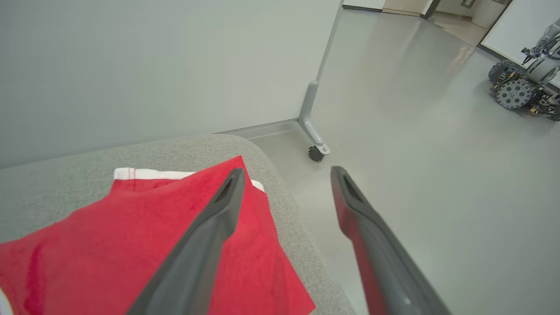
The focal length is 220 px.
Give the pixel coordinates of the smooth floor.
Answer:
(415, 131)

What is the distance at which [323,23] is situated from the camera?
24.53 inches

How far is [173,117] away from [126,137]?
0.139 meters

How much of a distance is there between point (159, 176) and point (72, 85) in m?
0.440

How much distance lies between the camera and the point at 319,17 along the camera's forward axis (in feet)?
1.972

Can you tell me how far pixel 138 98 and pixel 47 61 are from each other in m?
0.172

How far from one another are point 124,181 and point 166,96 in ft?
1.432

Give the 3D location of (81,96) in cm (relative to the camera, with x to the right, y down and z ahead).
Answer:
(-44.6, -13.5, 46.8)

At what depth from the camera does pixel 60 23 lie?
34.9 centimetres

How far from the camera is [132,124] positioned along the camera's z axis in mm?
577

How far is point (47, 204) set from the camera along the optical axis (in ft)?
0.710

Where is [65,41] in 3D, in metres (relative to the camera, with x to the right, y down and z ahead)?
(-0.388, -0.209, 0.370)

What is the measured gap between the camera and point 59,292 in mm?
141

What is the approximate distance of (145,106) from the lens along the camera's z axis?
0.553 m

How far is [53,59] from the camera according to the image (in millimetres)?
387
